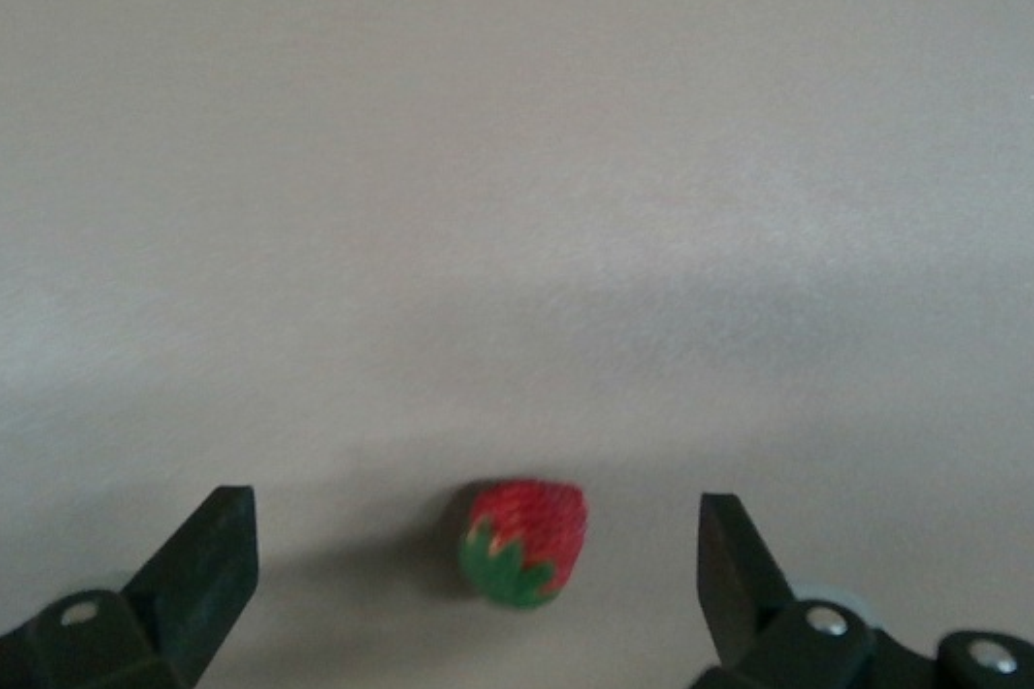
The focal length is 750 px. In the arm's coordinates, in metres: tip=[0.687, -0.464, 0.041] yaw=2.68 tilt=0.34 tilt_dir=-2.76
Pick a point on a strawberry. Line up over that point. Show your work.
Strawberry: at (524, 544)
Where the gripper would land: (459, 510)
Gap right in the image ≈ 0.014 m
Gap up in the image ≈ -0.006 m
Image right, in the arm's axes = (cos(yaw), sin(yaw)) = (cos(2.68), sin(2.68)) = (-0.895, 0.445)
Image up, in the arm's axes = (-sin(yaw), cos(yaw)) = (-0.445, -0.895)
Move = gap right * image right + gap up * image up = 0.014 * (-0.895, 0.445) + (-0.006) * (-0.445, -0.895) = (-0.010, 0.012) m
New position = tip + move = (0.687, -0.464) + (-0.010, 0.012) = (0.677, -0.452) m
Distance to move = sqrt((-0.010)^2 + 0.012^2) = 0.016 m
Lined up to begin with (within 0.02 m)? 0.016 < 0.02, so yes
